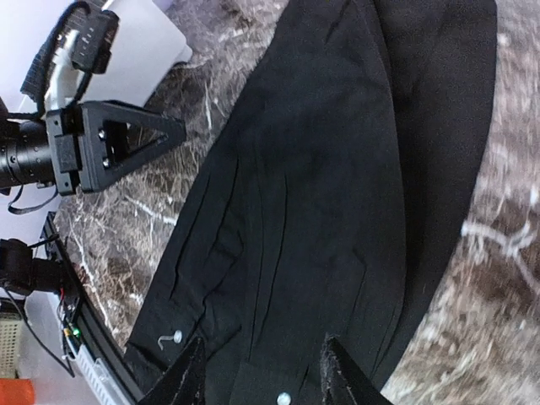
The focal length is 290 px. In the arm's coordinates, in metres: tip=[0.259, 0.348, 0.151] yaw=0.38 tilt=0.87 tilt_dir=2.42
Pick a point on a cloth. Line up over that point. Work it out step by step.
Cloth: pixel (323, 213)
Where the gripper would land: (346, 315)
Gap right in the picture ≈ -0.016 m
Gap up in the picture ≈ 0.085 m
Picture right, in the arm's axes = (cos(yaw), sin(yaw)) = (cos(0.38), sin(0.38)) = (0.929, 0.371)
Picture up, in the arm's axes = (-sin(yaw), cos(yaw)) = (-0.371, 0.929)
Move = gap right × picture right + gap up × picture up = -0.016 × (0.929, 0.371) + 0.085 × (-0.371, 0.929) = (-0.046, 0.073) m
Target = tip + move = (0.259, 0.348) + (-0.046, 0.073) = (0.213, 0.421) m
Distance to move = √((-0.046)² + 0.073²) = 0.086 m
Lined up before moving (within 0.02 m)? 0.086 ≥ 0.02, so no
